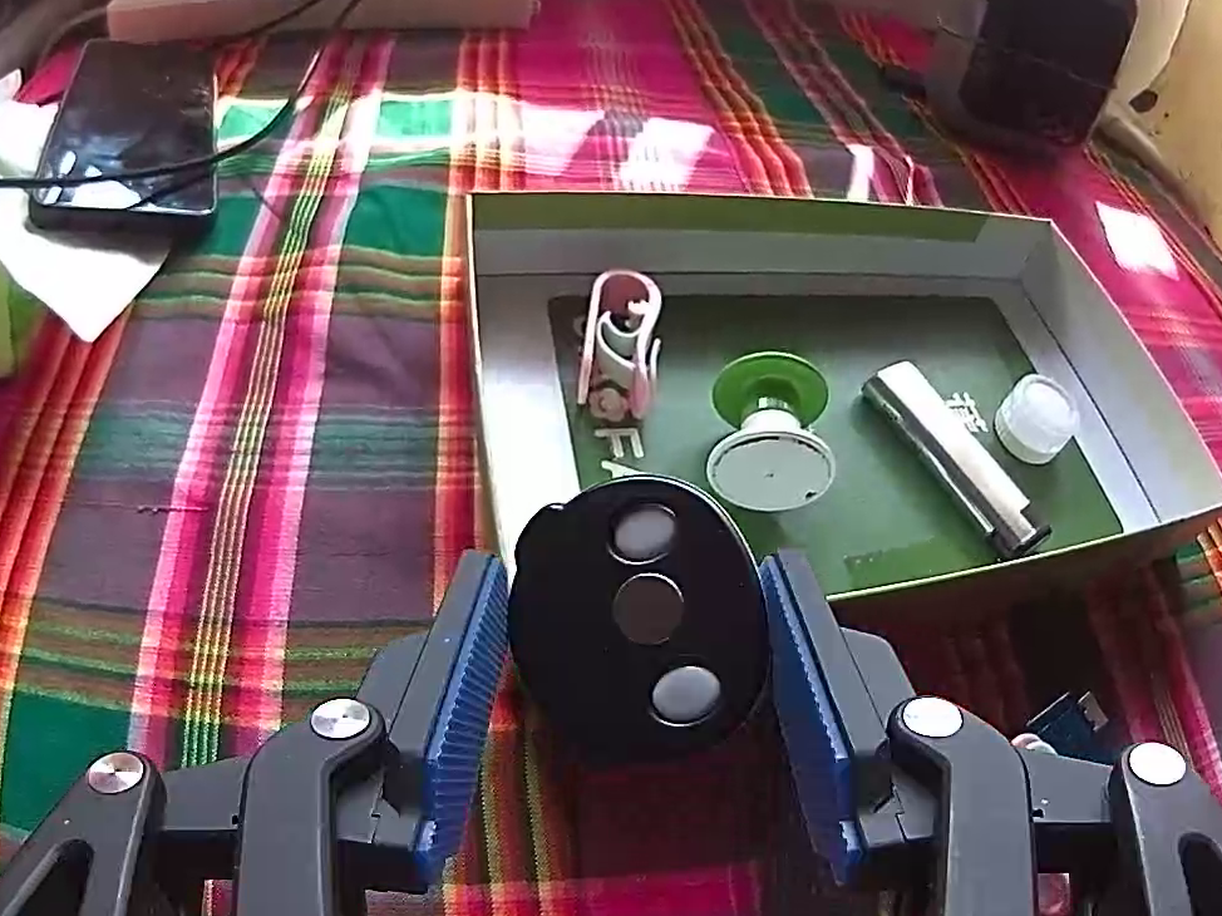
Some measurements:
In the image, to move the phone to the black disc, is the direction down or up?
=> down
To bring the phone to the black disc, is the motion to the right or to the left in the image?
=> right
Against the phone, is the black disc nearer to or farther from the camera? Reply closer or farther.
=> closer
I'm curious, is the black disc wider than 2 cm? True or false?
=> true
